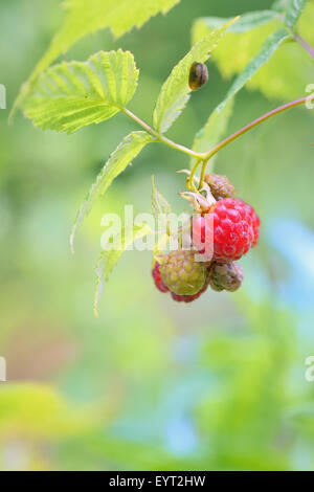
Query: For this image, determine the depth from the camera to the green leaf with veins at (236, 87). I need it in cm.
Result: ~23.8 cm.
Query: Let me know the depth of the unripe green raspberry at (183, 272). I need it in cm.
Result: ~23.5 cm.
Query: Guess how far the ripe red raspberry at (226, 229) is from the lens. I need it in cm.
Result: ~23.2 cm.
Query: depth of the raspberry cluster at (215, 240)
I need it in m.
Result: ~0.235 m.
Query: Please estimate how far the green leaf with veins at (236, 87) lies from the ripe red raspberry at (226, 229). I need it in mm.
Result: ~40 mm.
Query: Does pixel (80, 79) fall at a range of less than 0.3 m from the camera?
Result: Yes.
